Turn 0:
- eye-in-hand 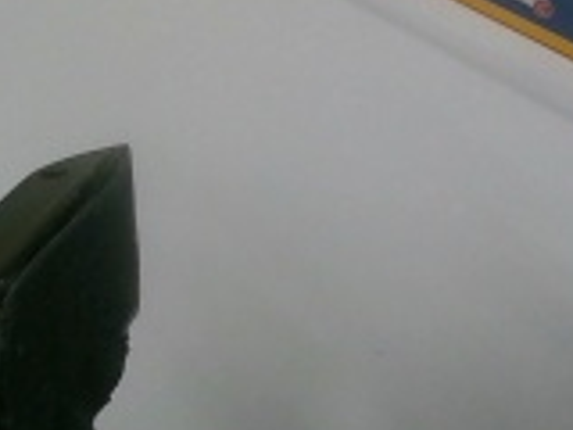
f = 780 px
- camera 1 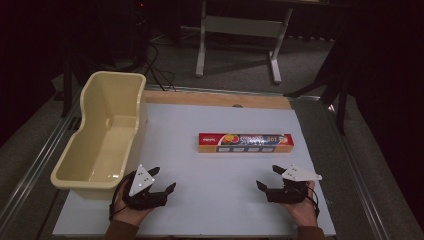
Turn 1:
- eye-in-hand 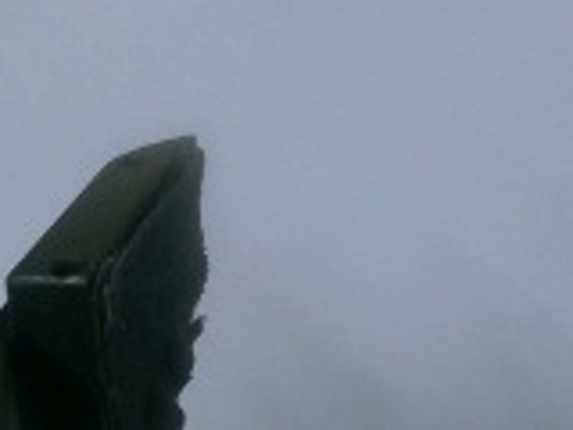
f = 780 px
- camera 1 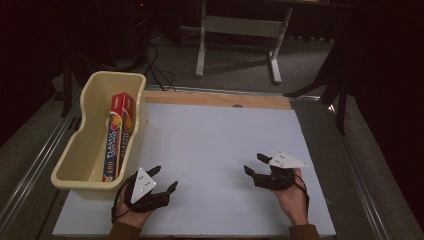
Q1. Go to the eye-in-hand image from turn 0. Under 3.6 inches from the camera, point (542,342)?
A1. no

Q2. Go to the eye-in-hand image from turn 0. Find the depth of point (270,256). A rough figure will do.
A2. Roughly 7 inches from the viewpoint.

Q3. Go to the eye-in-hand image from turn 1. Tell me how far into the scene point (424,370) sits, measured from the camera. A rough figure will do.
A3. Roughly 8 inches.

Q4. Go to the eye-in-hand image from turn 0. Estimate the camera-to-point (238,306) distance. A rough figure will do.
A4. The camera is 7 inches from point (238,306).

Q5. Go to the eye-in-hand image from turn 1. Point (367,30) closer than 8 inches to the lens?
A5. no

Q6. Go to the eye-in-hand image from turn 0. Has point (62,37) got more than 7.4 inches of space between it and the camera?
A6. yes

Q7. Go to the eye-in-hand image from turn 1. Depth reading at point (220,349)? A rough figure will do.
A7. That's 8 inches.

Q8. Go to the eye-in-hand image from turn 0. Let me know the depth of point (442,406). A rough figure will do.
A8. Maybe 6 inches.

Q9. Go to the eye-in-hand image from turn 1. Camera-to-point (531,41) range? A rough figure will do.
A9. It's about 11 inches away.

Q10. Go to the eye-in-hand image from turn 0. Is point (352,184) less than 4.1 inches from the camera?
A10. no

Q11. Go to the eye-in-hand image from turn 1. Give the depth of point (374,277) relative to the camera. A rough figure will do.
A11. 8 inches, roughly.

